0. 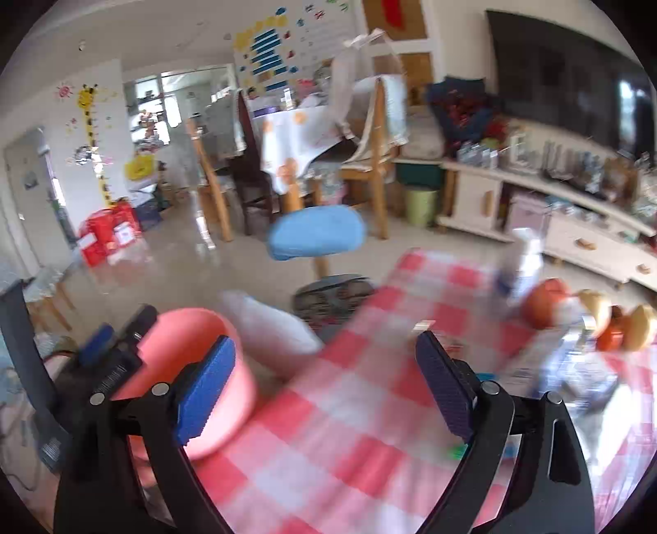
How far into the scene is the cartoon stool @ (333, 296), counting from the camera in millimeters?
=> Around 683 mm.
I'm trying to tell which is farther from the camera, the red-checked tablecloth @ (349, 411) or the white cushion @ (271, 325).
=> the white cushion
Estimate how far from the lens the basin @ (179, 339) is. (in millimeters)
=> Maybe 327 mm.
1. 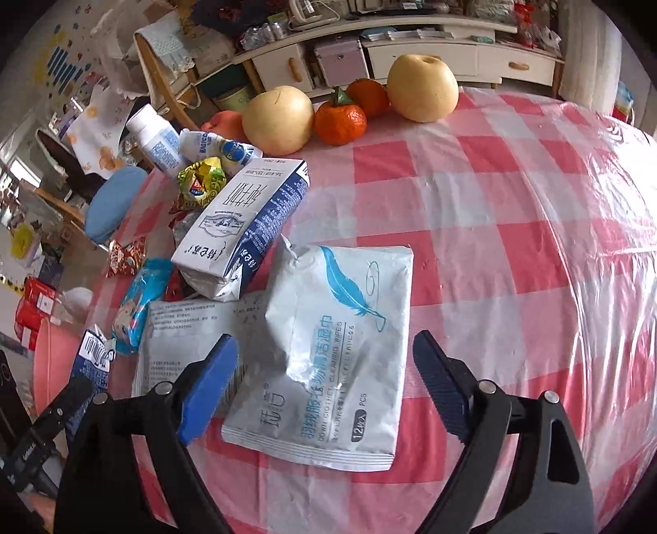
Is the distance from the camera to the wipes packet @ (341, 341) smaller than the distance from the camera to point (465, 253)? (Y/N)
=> Y
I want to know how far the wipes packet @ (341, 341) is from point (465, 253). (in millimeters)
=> It's about 105 mm.
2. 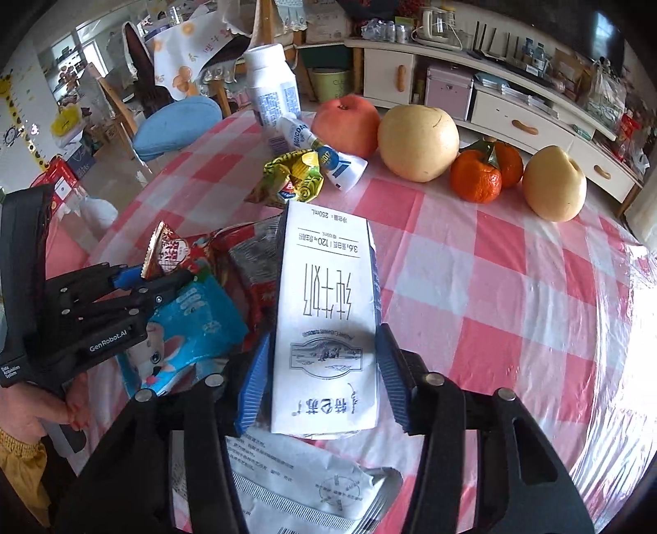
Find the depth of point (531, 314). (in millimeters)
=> It's 148 mm away.
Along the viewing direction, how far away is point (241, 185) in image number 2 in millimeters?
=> Looks like 257 mm.
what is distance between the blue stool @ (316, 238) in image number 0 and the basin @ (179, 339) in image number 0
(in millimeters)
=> Somewhere around 426 mm.
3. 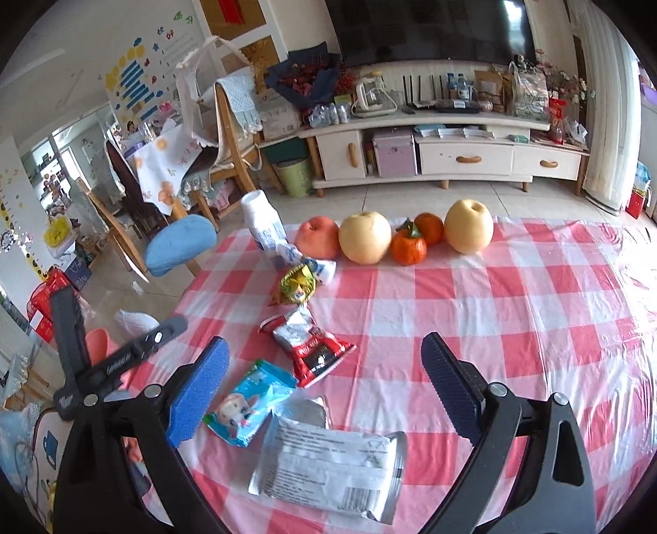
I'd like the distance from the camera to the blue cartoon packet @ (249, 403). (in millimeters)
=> About 231 mm.
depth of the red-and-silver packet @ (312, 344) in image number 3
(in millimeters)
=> Roughly 286 mm.
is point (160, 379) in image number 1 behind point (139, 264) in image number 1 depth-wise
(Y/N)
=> N
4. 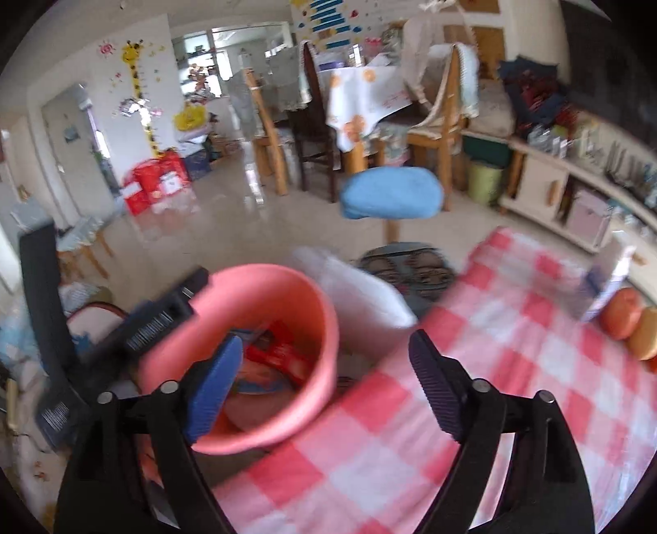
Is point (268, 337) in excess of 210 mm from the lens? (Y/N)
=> Y
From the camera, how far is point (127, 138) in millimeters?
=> That's 1918 mm.
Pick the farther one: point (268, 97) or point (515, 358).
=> point (268, 97)
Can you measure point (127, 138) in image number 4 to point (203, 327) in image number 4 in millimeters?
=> About 3076 mm apart.
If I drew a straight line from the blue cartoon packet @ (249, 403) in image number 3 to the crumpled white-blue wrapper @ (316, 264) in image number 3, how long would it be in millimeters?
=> Just about 197 mm.
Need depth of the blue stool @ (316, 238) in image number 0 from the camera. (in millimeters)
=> I'd estimate 655 mm.
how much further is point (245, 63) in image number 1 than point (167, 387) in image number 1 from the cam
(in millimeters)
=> My estimate is 846 mm.
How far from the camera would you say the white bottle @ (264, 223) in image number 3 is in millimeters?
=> 366 mm from the camera.
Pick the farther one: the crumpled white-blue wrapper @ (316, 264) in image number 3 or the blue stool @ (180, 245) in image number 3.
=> The blue stool is deeper.
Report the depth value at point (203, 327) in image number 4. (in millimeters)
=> Somewhere near 301 mm.
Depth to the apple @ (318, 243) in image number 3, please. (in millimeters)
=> Roughly 375 mm.
